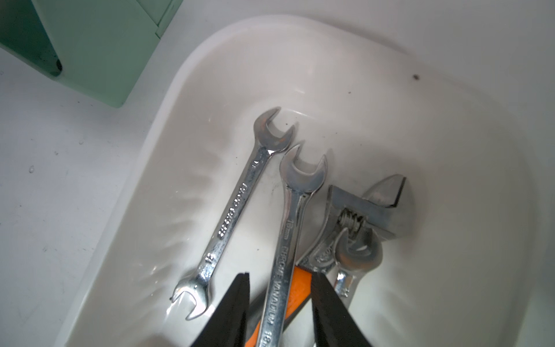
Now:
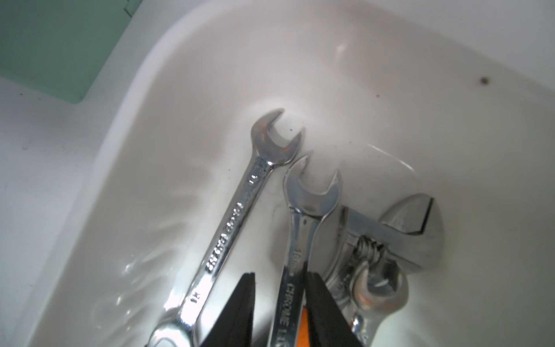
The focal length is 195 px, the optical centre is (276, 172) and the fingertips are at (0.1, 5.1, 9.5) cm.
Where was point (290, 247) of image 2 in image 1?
[285, 217]
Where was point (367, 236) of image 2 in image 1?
[348, 209]
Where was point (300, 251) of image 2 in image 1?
[293, 220]
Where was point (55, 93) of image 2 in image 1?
[104, 99]
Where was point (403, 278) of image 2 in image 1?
[378, 243]
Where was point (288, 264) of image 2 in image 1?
[283, 231]
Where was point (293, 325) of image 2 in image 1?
[287, 278]
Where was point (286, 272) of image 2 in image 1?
[281, 237]
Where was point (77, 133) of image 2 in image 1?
[119, 130]
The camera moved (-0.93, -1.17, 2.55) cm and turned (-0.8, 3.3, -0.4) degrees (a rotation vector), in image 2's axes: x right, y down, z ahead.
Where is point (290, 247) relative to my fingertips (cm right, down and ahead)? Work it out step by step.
Same point in image 1: (285, 217)
Lens distortion: small
Without the rotation = (285, 217) rotated by (0.8, -3.3, 0.4) degrees = (273, 214)
Disparity in y = 214 - 247 = -33 px
Pixels from centre = 214 - 172 = 42 px
Depth = (focal length * move down - pixels from centre * move ahead) / disparity = (195 * (-1.17) - 42 * 2.55) / (-33) = (-228.15 - 107.1) / (-33) = -335.25 / (-33) = 10.2 cm
Right of the camera ~ 0.8 cm
Down from the camera ~ 3.7 cm
From the fingertips = (right, down, depth) - fingertips = (0.8, 3.7, 10.2) - (0.1, 5.1, 9.5) = (0.7, -1.4, 0.7) cm
If I closed now, would that point be between the fingertips? maybe
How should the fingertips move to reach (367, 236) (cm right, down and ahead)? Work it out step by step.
Same point in image 1: (348, 209)
Lens distortion: small
Without the rotation = (348, 209) rotated by (0.8, -3.3, 0.4) degrees = (335, 206)
Disparity in x = 335 - 367 = -32 px
Pixels from centre = 335 - 276 = 59 px
Depth = (focal length * move right - pixels from centre * move ahead) / disparity = (195 * (-0.93) - 59 * 2.55) / (-32) = (-181.35 - 150.45) / (-32) = -331.8 / (-32) = 10.4 cm
Right of the camera ~ 4.8 cm
Down from the camera ~ 3.2 cm
From the fingertips = (right, down, depth) - fingertips = (4.8, 3.2, 10.4) - (0.1, 5.1, 9.5) = (4.7, -1.9, 0.9) cm
If I closed now, would that point be between the fingertips? no
